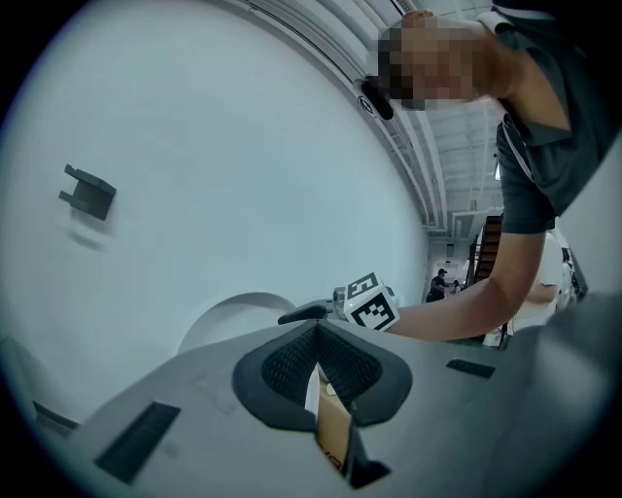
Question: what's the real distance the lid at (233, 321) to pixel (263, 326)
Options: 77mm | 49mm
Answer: 77mm

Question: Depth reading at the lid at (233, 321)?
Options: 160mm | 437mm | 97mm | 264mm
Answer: 264mm

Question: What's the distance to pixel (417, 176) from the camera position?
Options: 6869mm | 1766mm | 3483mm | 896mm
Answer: 1766mm

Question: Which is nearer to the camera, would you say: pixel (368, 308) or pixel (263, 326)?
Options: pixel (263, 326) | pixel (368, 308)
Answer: pixel (368, 308)

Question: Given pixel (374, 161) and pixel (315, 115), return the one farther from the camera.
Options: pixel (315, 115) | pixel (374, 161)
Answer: pixel (374, 161)

